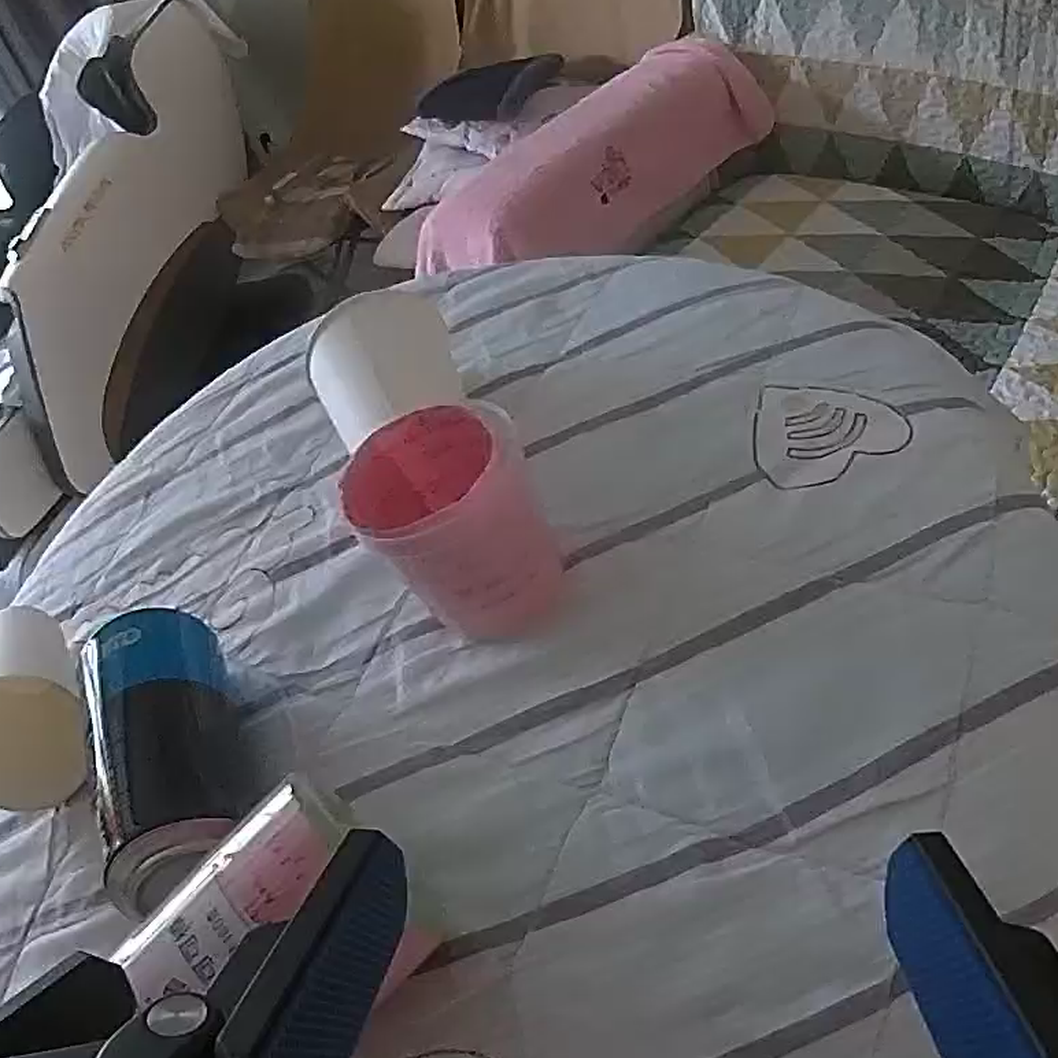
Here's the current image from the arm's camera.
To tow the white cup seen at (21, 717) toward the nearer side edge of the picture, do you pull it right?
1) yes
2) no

2)

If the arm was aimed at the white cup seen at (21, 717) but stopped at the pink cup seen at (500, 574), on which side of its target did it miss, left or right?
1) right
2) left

1)

